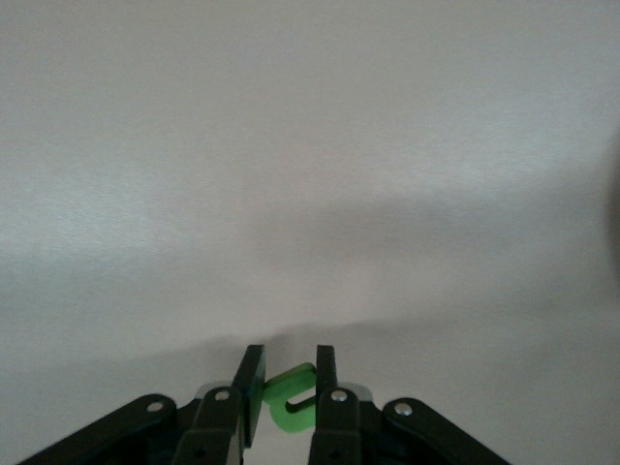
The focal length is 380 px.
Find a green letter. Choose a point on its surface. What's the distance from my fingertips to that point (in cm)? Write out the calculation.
Where the fingertips would meet: at (289, 378), depth ≈ 16.4 cm
Green letter: at (288, 394), depth ≈ 15.1 cm
Ahead = object depth - fingertip depth = 15.1 - 16.4 = -1.3 cm
Right of the fingertips ≈ 0.0 cm
Down from the fingertips ≈ 0.2 cm
Total distance = √(ahead² + right² + down²) = √((-1.3)² + 0.0² + 0.2²) = 1.3 cm
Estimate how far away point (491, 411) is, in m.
0.201
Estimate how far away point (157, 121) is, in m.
0.186
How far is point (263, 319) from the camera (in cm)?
19.2
